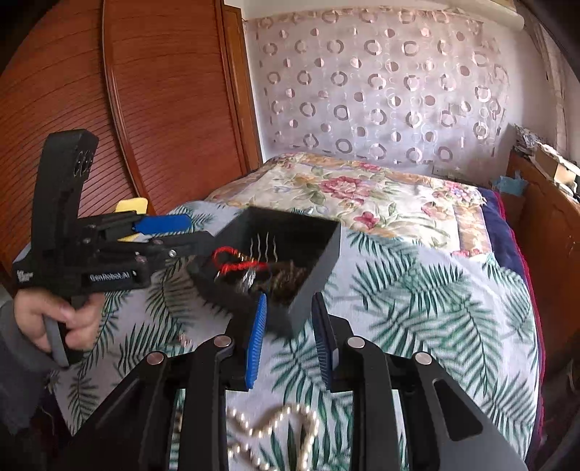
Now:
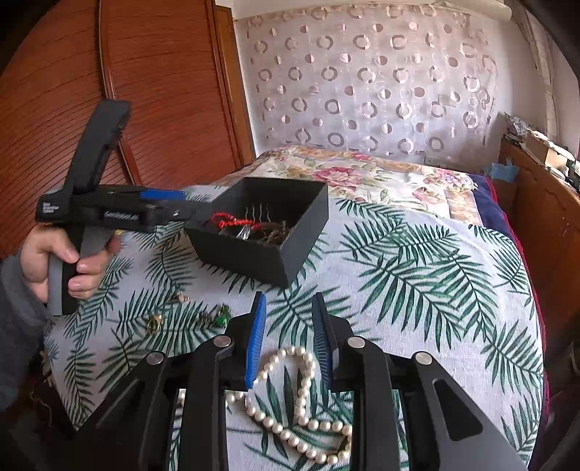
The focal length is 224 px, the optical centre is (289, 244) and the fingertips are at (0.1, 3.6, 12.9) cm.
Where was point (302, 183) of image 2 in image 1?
[314, 220]
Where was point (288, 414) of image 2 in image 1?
[291, 466]
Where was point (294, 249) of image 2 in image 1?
[303, 304]
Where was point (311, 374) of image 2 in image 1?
[315, 432]
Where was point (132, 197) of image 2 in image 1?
[119, 250]
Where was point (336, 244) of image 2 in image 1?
[346, 288]
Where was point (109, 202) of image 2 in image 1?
[91, 267]
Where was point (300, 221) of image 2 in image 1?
[311, 275]
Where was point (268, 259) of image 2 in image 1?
[275, 316]
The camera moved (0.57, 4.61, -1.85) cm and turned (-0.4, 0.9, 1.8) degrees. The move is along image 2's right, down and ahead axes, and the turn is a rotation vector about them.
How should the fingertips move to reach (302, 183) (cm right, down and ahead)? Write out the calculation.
Same point in image 1: (314, 220)
Lens distortion: small
With the camera's turn undone = (314, 220) rotated by (0.4, -0.9, -1.8) degrees = (310, 218)
Parallax in y = 218 - 183 = 35 px
Pixels from centre = 218 - 244 = -26 px
Depth = (focal length × move down - pixels from centre × move ahead) / parallax = (224 × 4.61 - (-26) × (-1.85)) / 35 = (1032.64 - 48.1) / 35 = 984.54 / 35 = 28.1 cm
Right of the camera ≈ 1.7 cm
Down from the camera ≈ -7.9 cm
Offset = (right, down, depth) - fingertips = (1.7, -7.9, 28.1) - (0.1, 3.6, 12.9) = (1.6, -11.5, 15.2) cm
Is that point where the fingertips would close? no
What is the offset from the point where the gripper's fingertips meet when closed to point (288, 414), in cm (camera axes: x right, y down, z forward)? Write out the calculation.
Same point in image 1: (291, 466)
Lens distortion: too large to triangulate
Depth ≈ 12.6 cm
Right of the camera ≈ 0.0 cm
Down from the camera ≈ 12.2 cm
Offset = (right, down, depth) - fingertips = (0.0, 12.2, 12.6) - (0.1, 3.6, 12.9) = (-0.1, 8.6, -0.3) cm
Is that point where the fingertips would close? no
